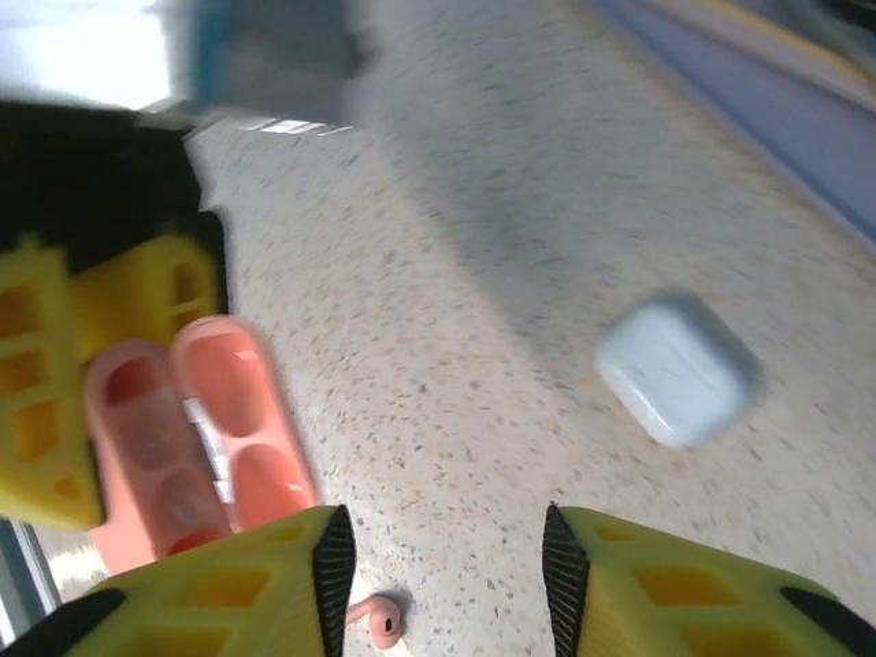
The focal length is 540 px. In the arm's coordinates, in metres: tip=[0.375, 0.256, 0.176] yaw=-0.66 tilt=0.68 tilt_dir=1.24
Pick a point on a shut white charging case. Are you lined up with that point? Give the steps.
Shut white charging case: at (678, 370)
Spot straight below the gripper: (538, 467)
Offset right in the picture ≈ 0.061 m
Offset up in the picture ≈ 0.041 m
Picture right, in the arm's axes = (cos(yaw), sin(yaw)) = (cos(-0.66), sin(-0.66)) = (0.790, -0.613)
Picture up, in the arm's axes = (-sin(yaw), cos(yaw)) = (0.613, 0.790)
Move = offset right × picture right + offset up × picture up = 0.061 × (0.790, -0.613) + 0.041 × (0.613, 0.790) = (0.073, -0.005) m
Target = tip + move = (0.375, 0.256) + (0.073, -0.005) = (0.448, 0.251) m
Length of the move = √(0.073² + (-0.005)²) = 0.073 m
Lined up (within 0.02 m)? 0.073 ≥ 0.02, so no
